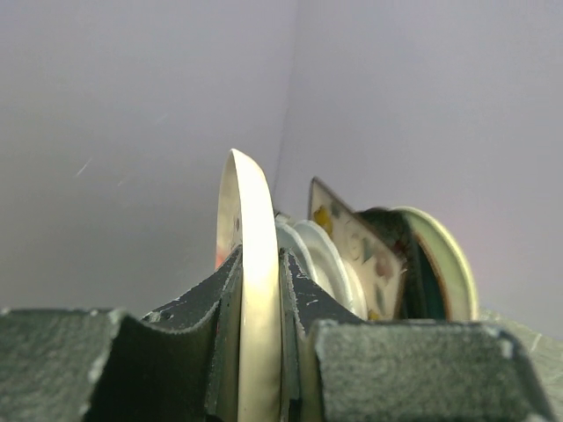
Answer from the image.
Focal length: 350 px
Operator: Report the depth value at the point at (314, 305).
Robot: 84 mm.
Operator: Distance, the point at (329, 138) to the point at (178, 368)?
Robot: 697 mm.
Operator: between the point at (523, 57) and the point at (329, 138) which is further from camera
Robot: The point at (329, 138).
